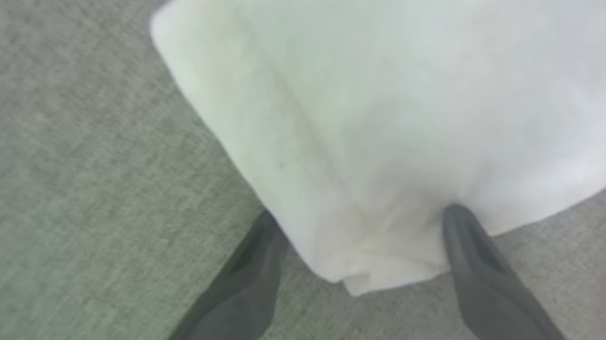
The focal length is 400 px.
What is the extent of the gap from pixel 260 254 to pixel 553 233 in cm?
7.4

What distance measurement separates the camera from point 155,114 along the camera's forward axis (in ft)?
0.283

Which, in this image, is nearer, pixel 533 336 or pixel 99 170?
pixel 533 336

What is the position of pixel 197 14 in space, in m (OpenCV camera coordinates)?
(-0.020, -0.030, 0.082)

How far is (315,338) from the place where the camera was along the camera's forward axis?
9.3 cm

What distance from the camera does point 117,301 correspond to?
9.6 cm

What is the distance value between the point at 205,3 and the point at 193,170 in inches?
1.29

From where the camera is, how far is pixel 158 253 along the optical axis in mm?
92

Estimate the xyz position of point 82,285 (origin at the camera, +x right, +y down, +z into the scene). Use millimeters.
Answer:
(-48, 26, 96)

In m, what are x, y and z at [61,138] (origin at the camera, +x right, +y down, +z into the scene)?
(-0.048, -0.006, 0.090)

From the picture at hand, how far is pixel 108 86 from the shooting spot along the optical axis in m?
0.087

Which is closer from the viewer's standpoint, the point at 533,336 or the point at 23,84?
the point at 533,336

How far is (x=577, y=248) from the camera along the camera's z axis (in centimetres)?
9.3

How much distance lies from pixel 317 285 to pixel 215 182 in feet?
0.105

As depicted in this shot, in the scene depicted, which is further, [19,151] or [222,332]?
[19,151]

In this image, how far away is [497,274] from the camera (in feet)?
0.237

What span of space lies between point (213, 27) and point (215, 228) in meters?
0.041

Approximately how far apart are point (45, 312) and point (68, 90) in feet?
0.167

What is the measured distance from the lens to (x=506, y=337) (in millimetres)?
63

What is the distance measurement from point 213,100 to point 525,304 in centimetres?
7.2

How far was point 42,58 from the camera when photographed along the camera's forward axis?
88 mm
